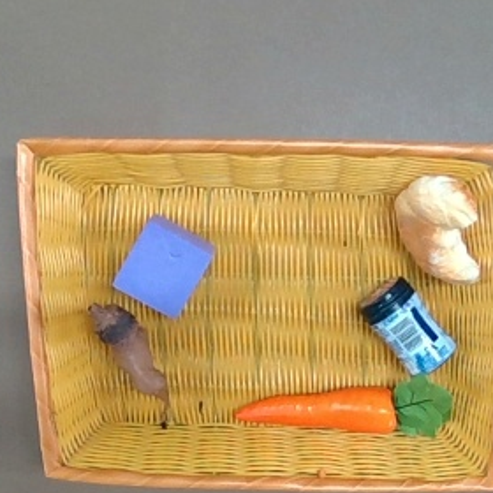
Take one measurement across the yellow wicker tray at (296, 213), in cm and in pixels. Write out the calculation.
Real size ≈ 28.5 cm
Edges: (264, 489), (268, 142)
Size in the image = √((268 − 264)² + (489 − 142)²) = 347 px
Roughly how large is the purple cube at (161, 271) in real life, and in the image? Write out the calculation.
Real size ≈ 6.8 cm
Edges: (143, 304), (185, 230)
Size in the image = √((185 − 143)² + (304 − 230)²) = 85 px
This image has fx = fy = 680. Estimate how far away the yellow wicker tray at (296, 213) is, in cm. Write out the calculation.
Depth = focal length × real size / size in the image = 680 × 28.5 / 347 = 55.9 cm
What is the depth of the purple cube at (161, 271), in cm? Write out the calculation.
Depth = focal length × real size / size in the image = 680 × 6.8 / 85 = 54.4 cm
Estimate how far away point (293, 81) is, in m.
0.581
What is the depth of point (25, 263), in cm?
54.5
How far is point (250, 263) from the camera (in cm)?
60.6
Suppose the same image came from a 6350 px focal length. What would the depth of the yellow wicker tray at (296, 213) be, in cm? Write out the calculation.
Depth = focal length × real size / size in the image = 6350 × 28.5 / 347 = 521.5 cm
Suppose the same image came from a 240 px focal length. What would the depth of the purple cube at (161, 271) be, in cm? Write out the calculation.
Depth = focal length × real size / size in the image = 240 × 6.8 / 85 = 19.2 cm
